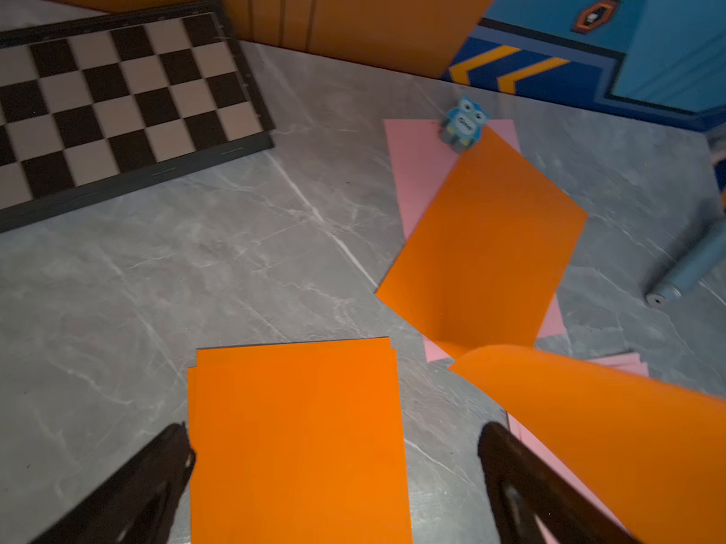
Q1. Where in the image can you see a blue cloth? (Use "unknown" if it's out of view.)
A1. unknown

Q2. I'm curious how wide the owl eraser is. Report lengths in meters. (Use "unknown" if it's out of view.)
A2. Roughly 0.06 m.

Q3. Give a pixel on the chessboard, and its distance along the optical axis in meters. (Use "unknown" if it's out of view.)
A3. (x=84, y=118), 0.29 m

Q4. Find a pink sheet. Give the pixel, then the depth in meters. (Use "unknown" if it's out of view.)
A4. (x=415, y=180), 0.40 m

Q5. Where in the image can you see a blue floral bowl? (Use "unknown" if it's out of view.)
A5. unknown

